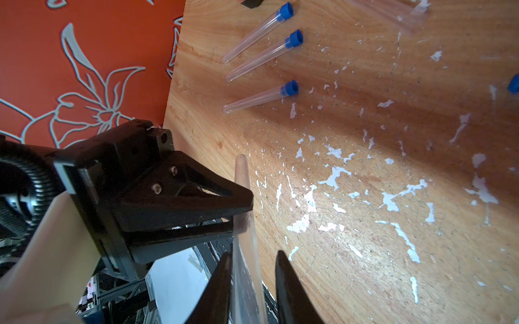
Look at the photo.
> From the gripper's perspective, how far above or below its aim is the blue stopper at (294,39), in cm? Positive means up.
11.0
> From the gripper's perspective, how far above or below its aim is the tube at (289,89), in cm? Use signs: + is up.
5.7
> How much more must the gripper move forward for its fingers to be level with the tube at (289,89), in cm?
18.1
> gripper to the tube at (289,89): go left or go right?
right
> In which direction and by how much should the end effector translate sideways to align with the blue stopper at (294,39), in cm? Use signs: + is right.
4.9
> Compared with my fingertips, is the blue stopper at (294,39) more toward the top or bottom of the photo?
top
